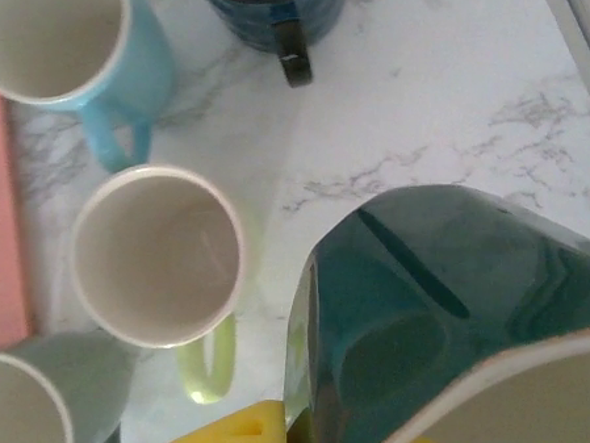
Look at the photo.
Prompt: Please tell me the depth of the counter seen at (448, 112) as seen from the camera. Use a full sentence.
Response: By my estimate, the counter seen at (448, 112) is 32.4 cm from the camera.

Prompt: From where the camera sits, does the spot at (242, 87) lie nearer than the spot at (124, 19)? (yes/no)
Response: no

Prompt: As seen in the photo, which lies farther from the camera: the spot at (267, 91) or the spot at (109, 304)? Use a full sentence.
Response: Between the spot at (267, 91) and the spot at (109, 304), the more distant from the lens is the spot at (267, 91).

